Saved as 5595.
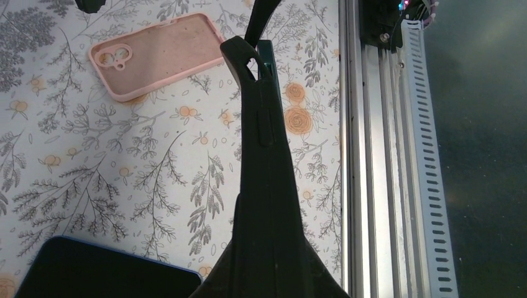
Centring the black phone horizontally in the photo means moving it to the right.
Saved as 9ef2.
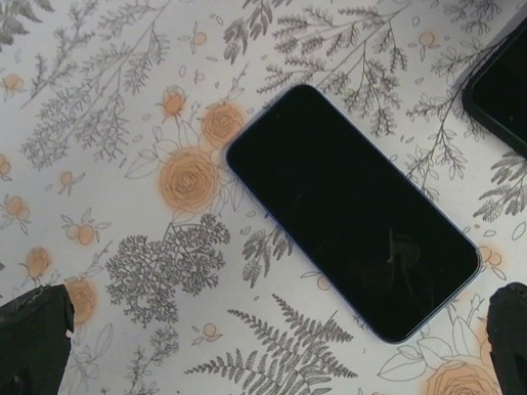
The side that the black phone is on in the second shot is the right.
